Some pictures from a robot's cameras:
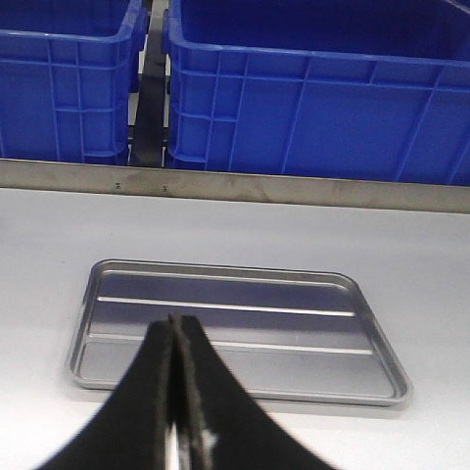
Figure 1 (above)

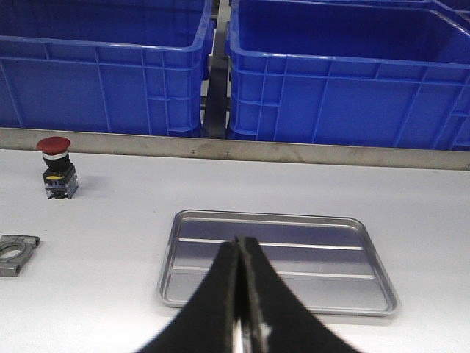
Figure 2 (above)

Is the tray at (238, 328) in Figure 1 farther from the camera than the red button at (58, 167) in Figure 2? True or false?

false

